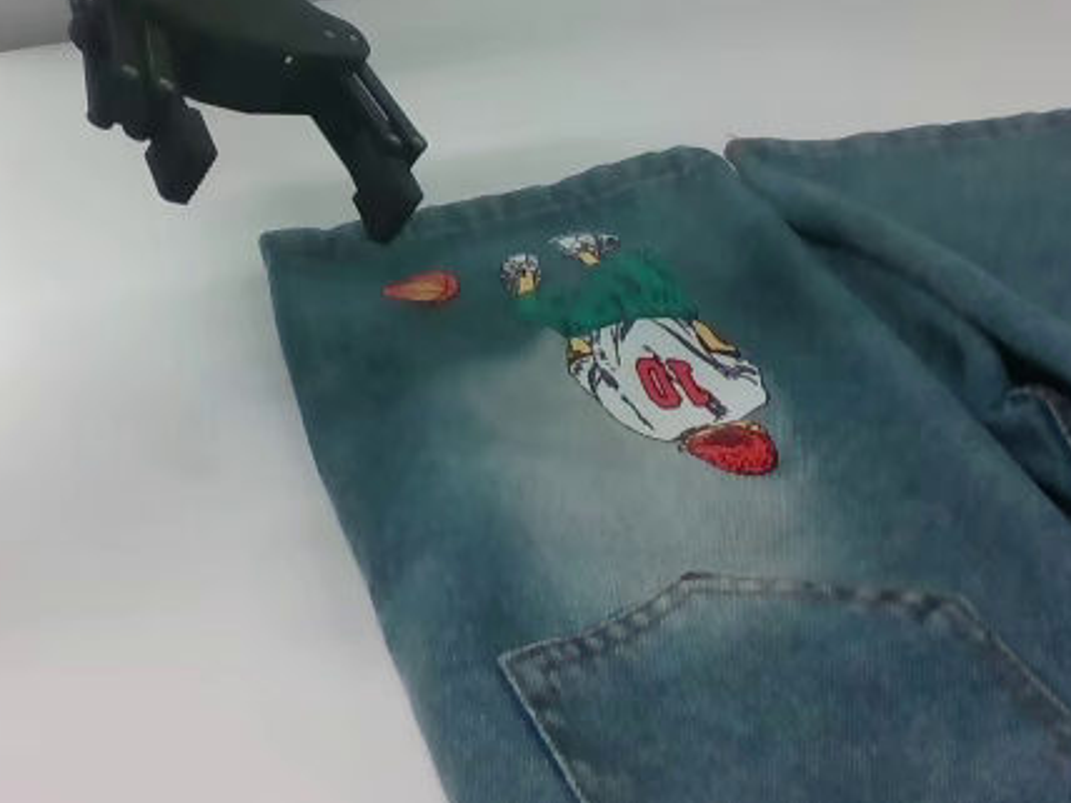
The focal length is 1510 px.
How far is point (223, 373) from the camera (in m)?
0.519
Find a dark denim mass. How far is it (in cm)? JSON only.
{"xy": [741, 481], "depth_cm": 42.4}
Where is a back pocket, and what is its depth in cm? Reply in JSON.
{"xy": [736, 696], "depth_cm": 34.9}
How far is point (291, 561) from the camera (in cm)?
42.0
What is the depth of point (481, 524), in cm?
41.4
